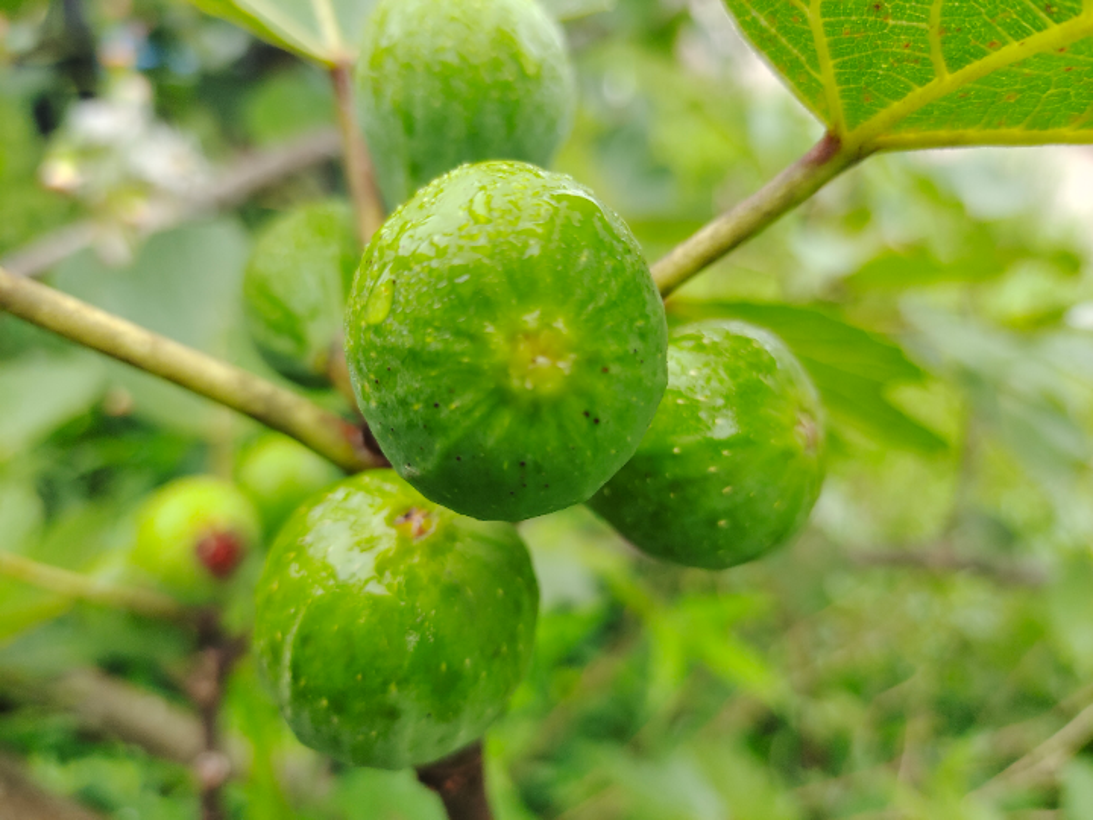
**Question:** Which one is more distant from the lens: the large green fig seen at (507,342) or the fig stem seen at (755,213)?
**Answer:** fig stem

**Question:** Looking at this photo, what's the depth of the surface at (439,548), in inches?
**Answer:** 4.9

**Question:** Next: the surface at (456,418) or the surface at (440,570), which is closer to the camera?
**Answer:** surface at (456,418)

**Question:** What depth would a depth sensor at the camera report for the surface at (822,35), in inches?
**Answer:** 4.9

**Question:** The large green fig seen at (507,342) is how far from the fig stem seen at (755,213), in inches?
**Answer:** 1.7

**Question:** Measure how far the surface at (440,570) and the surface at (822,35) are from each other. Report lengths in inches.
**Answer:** 3.2

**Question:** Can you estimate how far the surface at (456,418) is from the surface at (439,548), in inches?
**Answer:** 1.1

